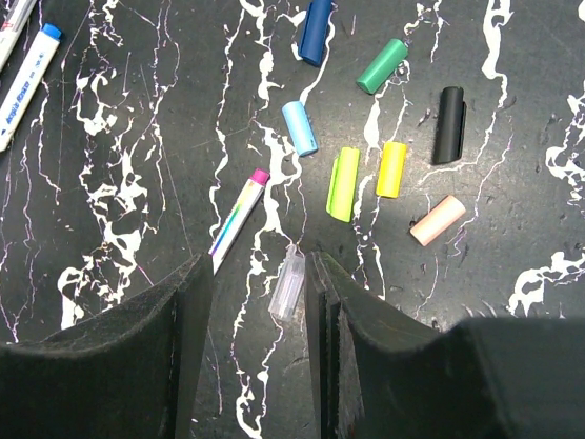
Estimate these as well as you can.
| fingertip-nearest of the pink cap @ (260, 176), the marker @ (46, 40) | the pink cap |
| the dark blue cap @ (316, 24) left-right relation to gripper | right |
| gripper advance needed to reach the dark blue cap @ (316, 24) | 14.9 cm |
